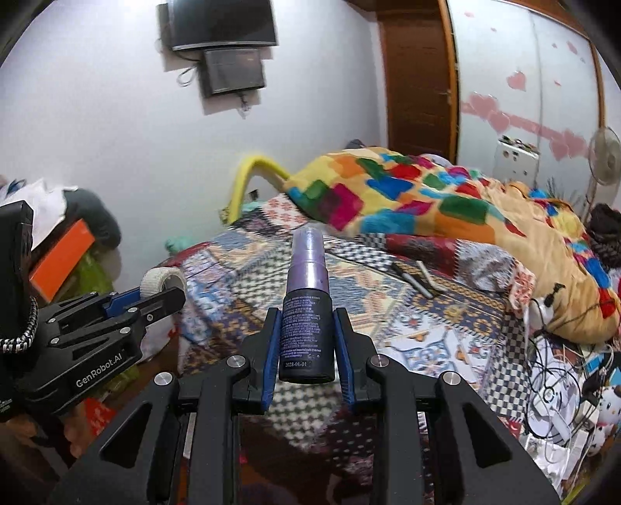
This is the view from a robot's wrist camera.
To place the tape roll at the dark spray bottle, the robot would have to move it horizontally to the right in the image.
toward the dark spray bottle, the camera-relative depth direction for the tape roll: closer
